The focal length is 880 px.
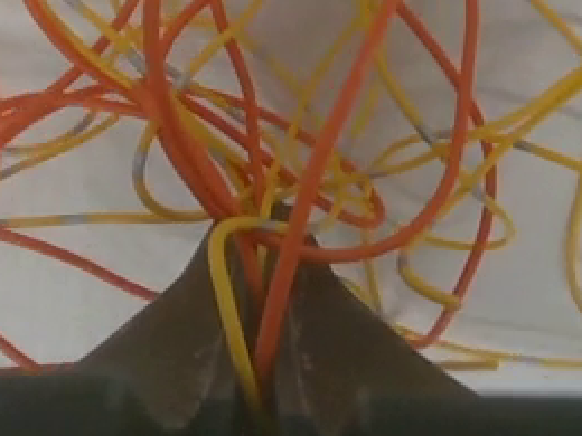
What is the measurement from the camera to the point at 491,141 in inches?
6.22

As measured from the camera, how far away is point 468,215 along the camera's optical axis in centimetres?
16.5

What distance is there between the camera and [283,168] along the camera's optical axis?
16.0 centimetres

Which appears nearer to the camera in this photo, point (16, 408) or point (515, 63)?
point (16, 408)

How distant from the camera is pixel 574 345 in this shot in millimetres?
170

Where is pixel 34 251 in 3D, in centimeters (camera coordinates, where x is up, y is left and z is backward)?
(-0.7, 5.5, -18.8)

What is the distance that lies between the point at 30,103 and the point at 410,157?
0.251 ft

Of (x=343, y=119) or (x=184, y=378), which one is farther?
(x=343, y=119)

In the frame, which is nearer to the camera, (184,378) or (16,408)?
(16,408)

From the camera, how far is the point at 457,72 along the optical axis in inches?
6.08

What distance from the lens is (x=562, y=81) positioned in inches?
5.95

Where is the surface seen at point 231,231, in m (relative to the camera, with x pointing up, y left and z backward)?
(-0.002, 0.009, -0.130)

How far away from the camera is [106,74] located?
0.17 meters

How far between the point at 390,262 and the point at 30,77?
0.08 meters

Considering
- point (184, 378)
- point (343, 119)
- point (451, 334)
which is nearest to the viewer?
point (184, 378)

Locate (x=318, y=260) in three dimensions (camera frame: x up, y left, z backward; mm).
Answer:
(-5, -4, -118)

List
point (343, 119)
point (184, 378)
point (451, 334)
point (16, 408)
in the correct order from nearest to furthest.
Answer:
point (16, 408) < point (184, 378) < point (343, 119) < point (451, 334)

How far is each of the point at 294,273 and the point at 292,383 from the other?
0.110ft

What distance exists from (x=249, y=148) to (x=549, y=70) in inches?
2.13

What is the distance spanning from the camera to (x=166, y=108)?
0.469 feet

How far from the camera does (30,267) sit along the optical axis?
190mm

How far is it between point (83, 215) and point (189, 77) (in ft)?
0.13

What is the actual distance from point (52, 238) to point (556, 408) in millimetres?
164
